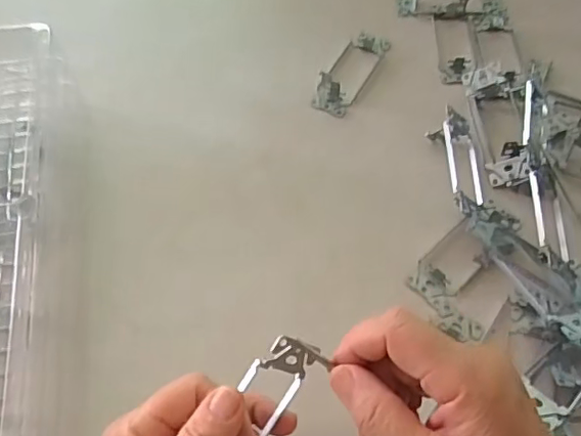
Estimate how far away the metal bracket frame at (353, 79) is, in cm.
54.0
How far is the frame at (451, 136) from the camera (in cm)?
47.6
